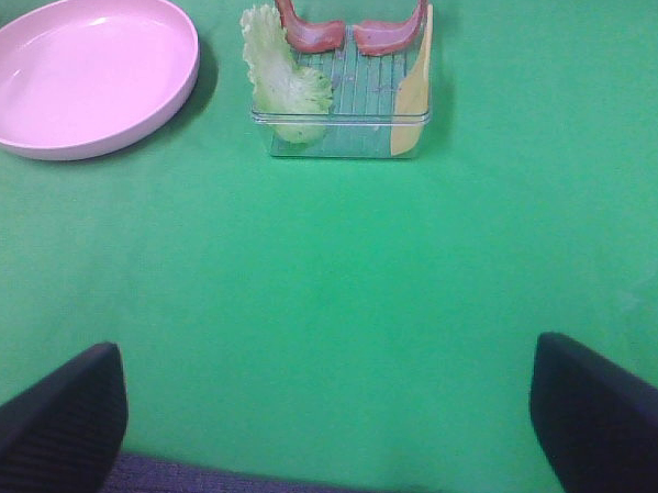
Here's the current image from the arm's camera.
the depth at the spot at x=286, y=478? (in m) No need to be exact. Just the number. 0.31
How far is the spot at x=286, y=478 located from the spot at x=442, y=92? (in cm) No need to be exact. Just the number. 32
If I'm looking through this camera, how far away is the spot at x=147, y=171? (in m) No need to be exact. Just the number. 0.43
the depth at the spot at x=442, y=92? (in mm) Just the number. 453
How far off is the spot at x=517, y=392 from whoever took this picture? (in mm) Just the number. 319
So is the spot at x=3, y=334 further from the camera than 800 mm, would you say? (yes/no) No.
